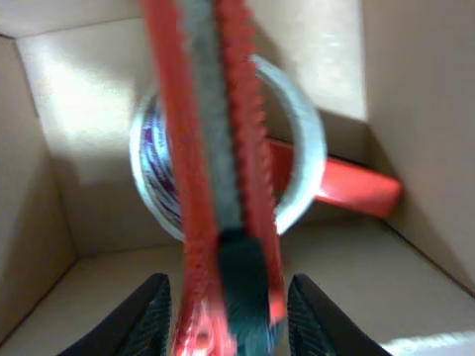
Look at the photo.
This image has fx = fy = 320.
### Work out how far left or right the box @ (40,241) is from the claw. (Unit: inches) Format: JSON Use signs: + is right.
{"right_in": -3.7}

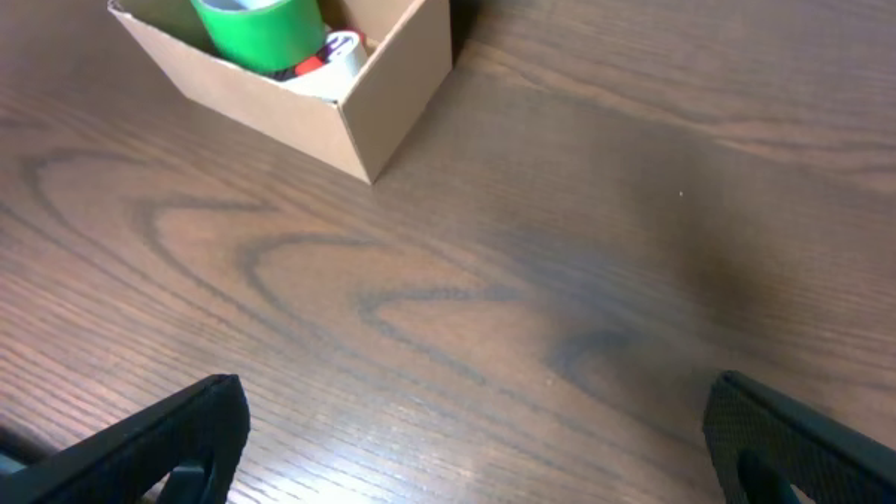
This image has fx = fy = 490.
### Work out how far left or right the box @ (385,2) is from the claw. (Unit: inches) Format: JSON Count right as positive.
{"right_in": -3.0}

